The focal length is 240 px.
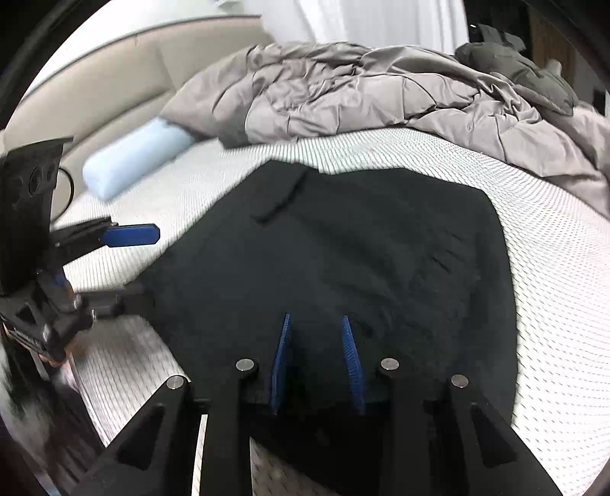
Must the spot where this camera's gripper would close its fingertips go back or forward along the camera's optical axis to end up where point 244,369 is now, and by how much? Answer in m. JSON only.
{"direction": "back", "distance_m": 0.054}

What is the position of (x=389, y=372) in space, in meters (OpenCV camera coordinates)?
(0.026, 0.038, 0.074)

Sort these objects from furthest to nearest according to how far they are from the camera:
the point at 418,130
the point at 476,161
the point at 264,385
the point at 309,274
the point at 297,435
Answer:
the point at 418,130 > the point at 476,161 > the point at 309,274 > the point at 297,435 > the point at 264,385

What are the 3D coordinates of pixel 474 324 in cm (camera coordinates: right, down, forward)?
(9.5, 3.6, 11.3)

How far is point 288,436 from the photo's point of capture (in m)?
0.102

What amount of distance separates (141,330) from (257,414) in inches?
7.27

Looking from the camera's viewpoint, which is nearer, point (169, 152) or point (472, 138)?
point (472, 138)

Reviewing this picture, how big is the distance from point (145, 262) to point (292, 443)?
27.2 cm

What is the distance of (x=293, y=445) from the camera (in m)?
0.099

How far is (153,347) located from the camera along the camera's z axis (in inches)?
6.28

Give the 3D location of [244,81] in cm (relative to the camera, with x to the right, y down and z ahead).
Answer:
(-21.1, -54.6, 52.3)

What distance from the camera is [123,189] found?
0.481 m

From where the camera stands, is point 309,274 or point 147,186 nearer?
point 309,274

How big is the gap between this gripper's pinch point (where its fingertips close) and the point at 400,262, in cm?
6.8

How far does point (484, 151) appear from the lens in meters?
0.321

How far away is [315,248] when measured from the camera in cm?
17.1

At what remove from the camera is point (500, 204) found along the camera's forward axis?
0.733ft

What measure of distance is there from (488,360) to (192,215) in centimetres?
36.8

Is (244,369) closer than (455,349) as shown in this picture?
Yes

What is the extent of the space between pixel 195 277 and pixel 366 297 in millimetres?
139

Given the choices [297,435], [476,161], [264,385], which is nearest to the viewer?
[264,385]

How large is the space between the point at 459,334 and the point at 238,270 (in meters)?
0.159

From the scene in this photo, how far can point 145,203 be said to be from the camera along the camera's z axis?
1.266 ft

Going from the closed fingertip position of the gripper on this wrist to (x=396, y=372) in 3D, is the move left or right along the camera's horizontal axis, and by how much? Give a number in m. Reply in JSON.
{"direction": "right", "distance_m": 0.028}

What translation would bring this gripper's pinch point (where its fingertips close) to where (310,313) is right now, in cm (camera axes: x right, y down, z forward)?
(-0.4, -0.6, 1.2)

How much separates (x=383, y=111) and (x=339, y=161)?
0.660 feet

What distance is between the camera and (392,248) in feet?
0.505
